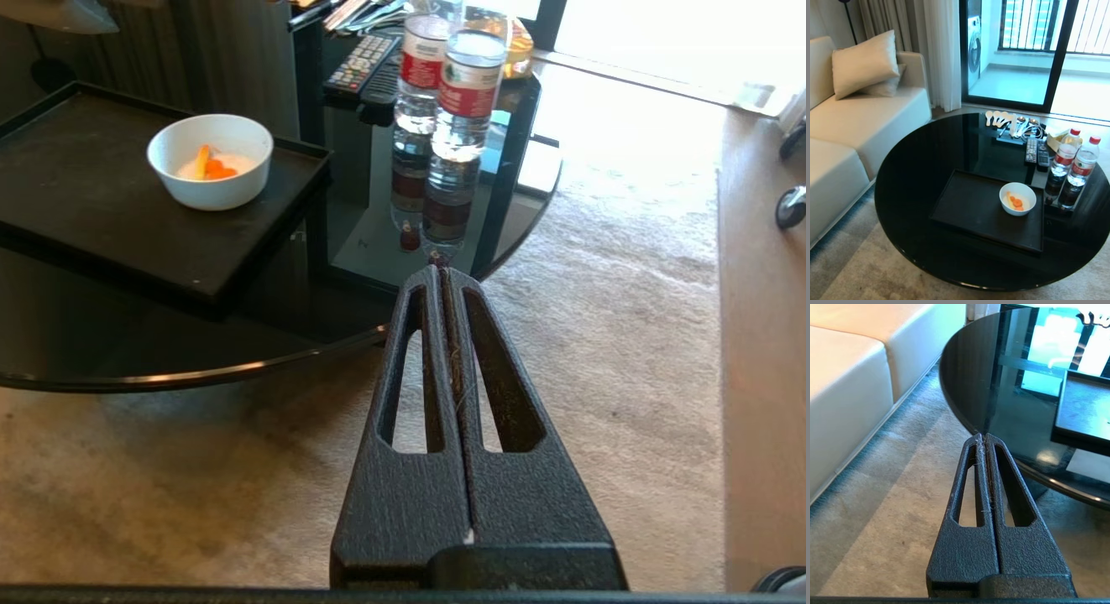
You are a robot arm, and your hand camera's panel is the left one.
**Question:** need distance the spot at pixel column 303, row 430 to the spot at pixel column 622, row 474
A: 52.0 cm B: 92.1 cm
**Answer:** A

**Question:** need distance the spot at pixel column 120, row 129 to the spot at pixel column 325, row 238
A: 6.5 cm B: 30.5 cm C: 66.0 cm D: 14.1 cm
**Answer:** B

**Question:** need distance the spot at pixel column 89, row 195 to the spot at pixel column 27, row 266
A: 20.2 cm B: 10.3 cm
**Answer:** B

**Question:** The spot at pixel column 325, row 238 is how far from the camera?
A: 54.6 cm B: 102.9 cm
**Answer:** A

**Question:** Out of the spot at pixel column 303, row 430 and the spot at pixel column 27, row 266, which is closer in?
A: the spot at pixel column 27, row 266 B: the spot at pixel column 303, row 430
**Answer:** A

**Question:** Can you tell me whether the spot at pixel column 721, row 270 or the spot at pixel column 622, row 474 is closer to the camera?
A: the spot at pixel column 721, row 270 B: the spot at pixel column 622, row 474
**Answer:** B

